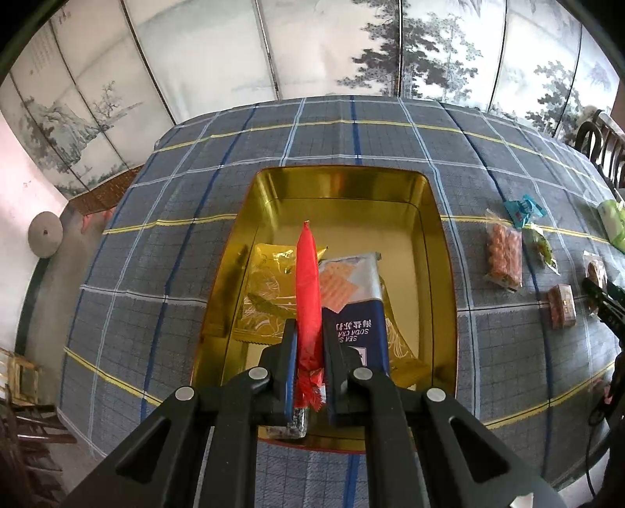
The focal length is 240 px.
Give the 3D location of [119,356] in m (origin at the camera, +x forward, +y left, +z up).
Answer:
(0.198, 0.223, -0.105)

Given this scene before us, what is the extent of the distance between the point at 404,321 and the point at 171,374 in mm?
221

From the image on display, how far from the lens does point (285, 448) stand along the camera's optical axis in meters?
0.149

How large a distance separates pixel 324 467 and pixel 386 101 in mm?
583

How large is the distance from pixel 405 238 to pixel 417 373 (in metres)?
0.132

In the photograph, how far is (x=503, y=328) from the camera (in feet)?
0.553

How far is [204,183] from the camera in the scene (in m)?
0.317

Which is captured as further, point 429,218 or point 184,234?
point 184,234

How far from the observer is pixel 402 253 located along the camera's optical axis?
0.222m

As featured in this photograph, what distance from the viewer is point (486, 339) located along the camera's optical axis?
0.168m

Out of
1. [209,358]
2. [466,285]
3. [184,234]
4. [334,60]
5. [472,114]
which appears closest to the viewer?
[209,358]

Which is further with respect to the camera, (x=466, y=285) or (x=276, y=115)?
(x=276, y=115)

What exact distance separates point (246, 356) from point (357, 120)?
39.4cm

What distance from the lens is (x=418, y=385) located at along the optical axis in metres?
0.160

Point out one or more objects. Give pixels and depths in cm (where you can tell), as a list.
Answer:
- red packet [308,296]
- TOFFEE tin [445,281]: 16.3 cm

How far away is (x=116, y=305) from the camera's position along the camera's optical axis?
0.762 feet

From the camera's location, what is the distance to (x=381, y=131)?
0.334 metres

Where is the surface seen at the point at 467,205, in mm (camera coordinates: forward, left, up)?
(243, -191, 74)
